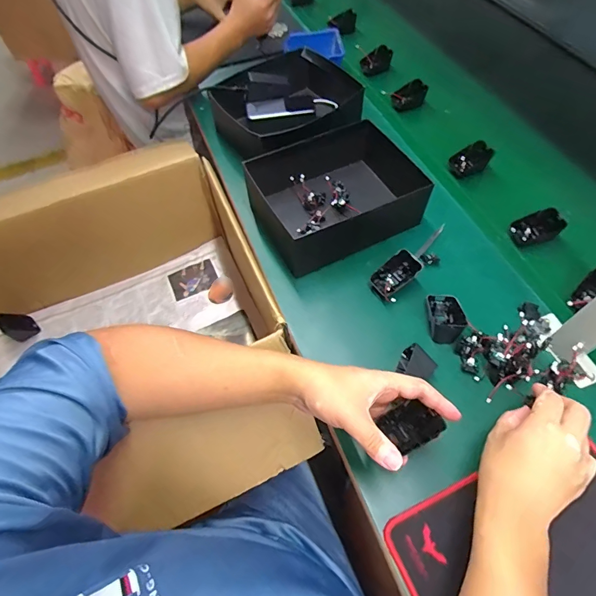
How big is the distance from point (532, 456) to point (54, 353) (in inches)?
17.63

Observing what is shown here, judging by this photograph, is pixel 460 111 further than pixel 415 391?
Yes

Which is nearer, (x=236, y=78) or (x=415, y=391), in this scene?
(x=415, y=391)

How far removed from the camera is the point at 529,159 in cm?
67.8

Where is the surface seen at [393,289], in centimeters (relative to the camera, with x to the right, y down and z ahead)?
(14.0, -1.3, 56.9)

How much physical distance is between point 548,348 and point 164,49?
2.555 ft

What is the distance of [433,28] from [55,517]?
226.3 cm

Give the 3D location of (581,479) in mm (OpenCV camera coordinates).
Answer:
(262, 168, 360)

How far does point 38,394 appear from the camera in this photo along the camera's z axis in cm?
30.9

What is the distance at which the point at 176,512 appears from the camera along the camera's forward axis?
0.463m

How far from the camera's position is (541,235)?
0.600m

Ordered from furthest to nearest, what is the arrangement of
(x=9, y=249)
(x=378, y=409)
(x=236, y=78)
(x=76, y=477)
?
1. (x=236, y=78)
2. (x=9, y=249)
3. (x=378, y=409)
4. (x=76, y=477)

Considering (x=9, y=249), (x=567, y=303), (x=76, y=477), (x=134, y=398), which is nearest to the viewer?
(x=76, y=477)

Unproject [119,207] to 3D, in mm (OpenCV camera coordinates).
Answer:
(-302, -154, 660)

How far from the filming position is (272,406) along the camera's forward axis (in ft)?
1.591

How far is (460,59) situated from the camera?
1.783 meters

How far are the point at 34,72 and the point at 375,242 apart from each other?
179.8 cm

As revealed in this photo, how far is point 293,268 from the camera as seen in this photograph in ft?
1.869

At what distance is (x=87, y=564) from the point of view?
0.253 m

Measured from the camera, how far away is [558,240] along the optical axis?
60.9cm

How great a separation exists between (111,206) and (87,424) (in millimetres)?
436

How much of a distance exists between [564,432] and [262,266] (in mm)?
421
